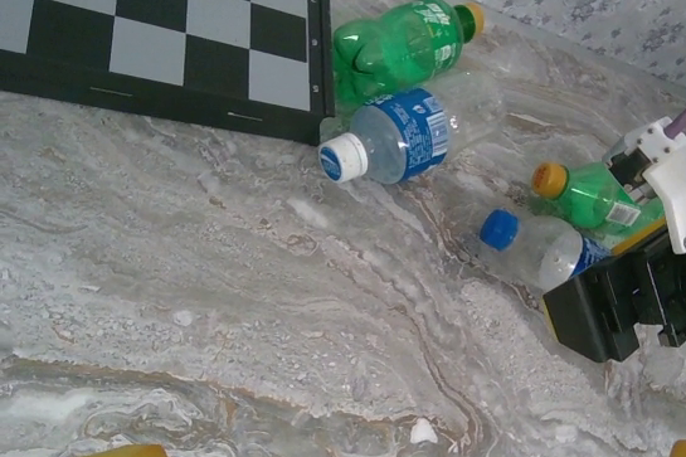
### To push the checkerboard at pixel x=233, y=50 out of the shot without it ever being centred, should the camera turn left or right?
right

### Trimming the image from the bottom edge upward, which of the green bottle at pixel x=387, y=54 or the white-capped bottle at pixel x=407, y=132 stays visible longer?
the green bottle

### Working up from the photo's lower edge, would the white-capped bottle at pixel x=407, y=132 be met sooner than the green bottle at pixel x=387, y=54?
yes

